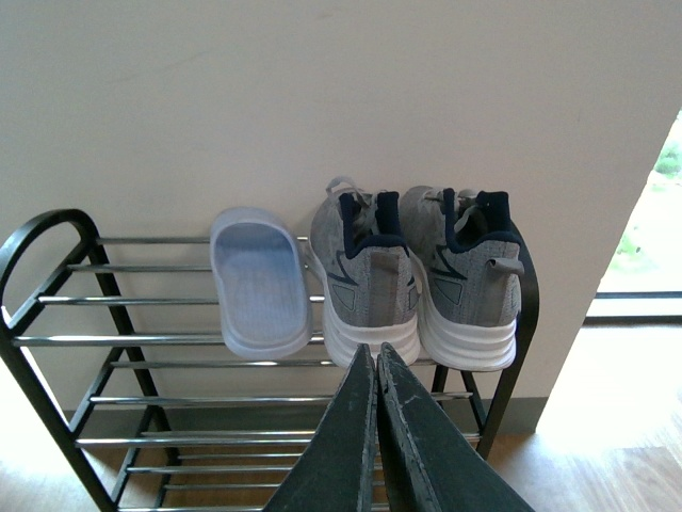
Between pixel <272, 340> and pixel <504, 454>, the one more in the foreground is pixel <272, 340>.
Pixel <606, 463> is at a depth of 840mm.
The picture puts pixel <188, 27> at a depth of 413mm.
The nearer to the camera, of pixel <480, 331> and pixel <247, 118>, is pixel <480, 331>.
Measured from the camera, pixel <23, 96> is 440mm away.
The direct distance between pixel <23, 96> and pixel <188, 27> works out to 192mm.
